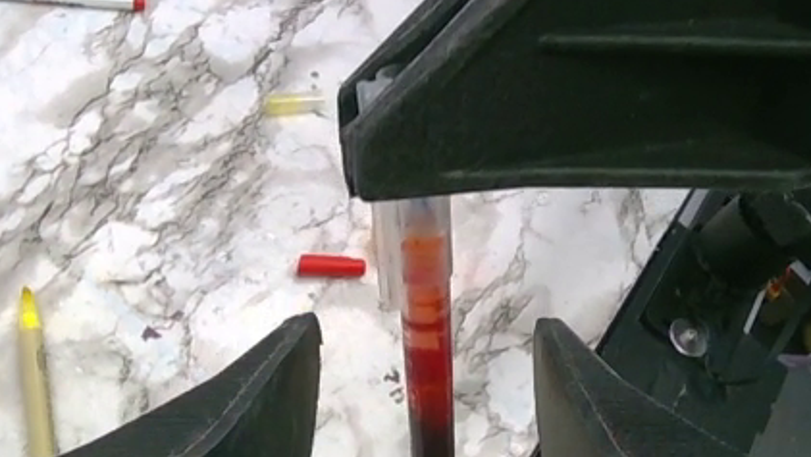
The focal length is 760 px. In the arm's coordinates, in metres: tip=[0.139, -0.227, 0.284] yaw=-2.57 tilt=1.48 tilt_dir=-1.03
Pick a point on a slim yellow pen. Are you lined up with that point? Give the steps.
Slim yellow pen: pixel (33, 363)
Spot straight below the gripper: (426, 334)
Error right in the image ≈ -0.121 m
Error up in the image ≈ 0.090 m (measured in the arm's xy plane; from this camera angle, the point appears below the landing spot)
Image right, in the arm's axes = (cos(yaw), sin(yaw)) = (cos(-2.57), sin(-2.57)) = (-0.841, -0.541)
Image up, in the arm's axes = (-sin(yaw), cos(yaw)) = (0.541, -0.841)
Move = error right × image right + error up × image up = -0.121 × (-0.841, -0.541) + 0.090 × (0.541, -0.841) = (0.150, -0.010) m
Target = tip + move = (0.139, -0.227) + (0.150, -0.010) = (0.289, -0.237) m
Length of the move = √(0.150² + (-0.010)²) = 0.150 m
Lined up (within 0.02 m)? 0.150 ≥ 0.02, so no
